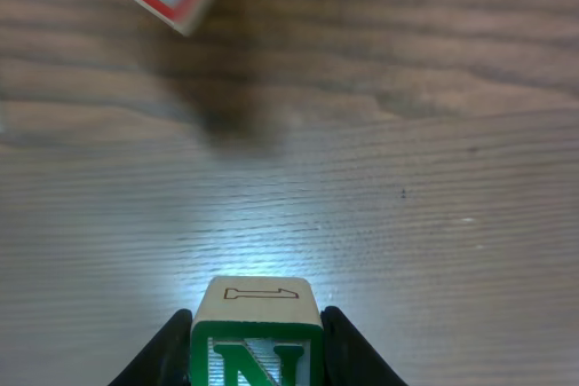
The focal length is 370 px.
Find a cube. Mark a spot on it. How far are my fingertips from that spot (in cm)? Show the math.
Where the fingertips would meet: pixel (246, 330), depth: about 9.5 cm
Cube: pixel (255, 329), depth: about 7.7 cm
Forward = object depth - fingertip depth = 7.7 - 9.5 = -1.8 cm
Right of the fingertips: about 0.2 cm
Down from the fingertips: about -0.7 cm
Straight-line distance = sqrt(forward^2 + right^2 + down^2) = sqrt((-1.8)^2 + 0.2^2 + (-0.7)^2) = 1.9 cm
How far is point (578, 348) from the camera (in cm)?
21.7
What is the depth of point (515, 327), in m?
0.209
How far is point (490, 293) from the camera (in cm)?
20.2
